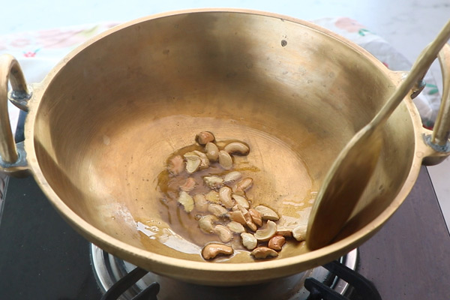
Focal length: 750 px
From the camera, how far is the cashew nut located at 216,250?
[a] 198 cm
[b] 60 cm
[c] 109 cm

b

